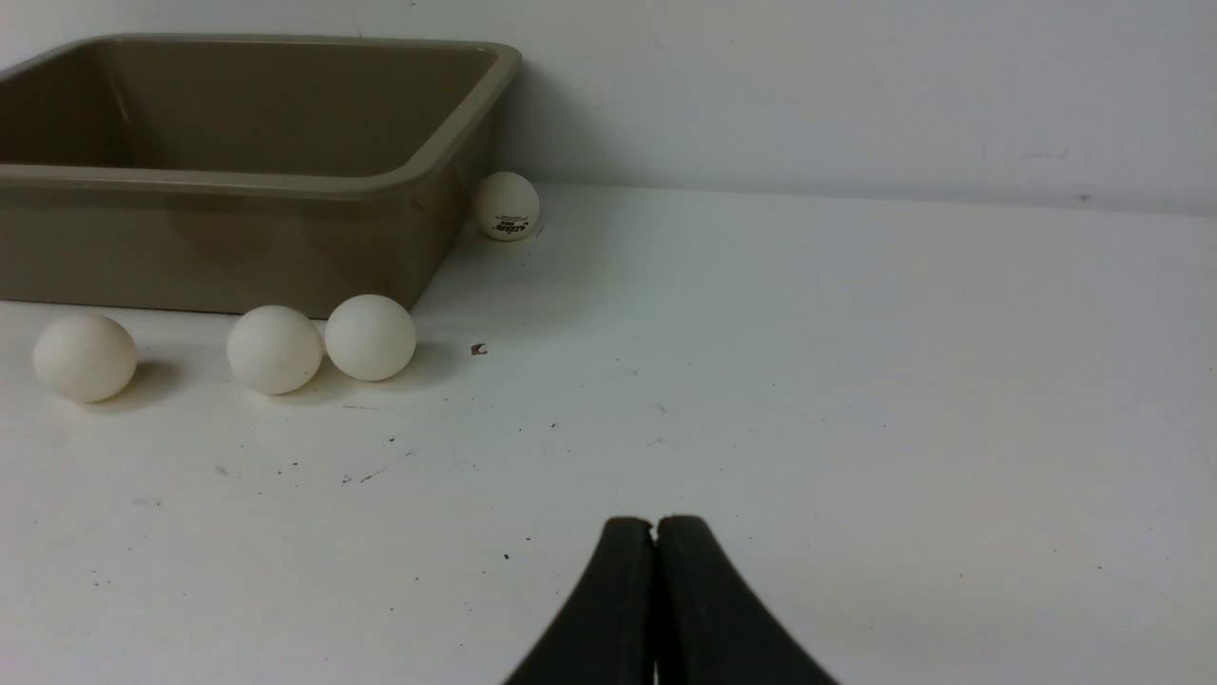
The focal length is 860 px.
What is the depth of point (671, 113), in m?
0.57
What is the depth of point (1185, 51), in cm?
50.3
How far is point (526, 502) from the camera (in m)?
0.34
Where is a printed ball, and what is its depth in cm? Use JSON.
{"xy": [508, 206], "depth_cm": 50.9}
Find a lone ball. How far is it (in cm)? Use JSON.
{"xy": [85, 357], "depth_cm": 38.1}
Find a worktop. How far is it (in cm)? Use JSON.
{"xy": [856, 401], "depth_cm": 39.2}
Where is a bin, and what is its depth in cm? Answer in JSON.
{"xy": [239, 248], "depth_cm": 42.0}
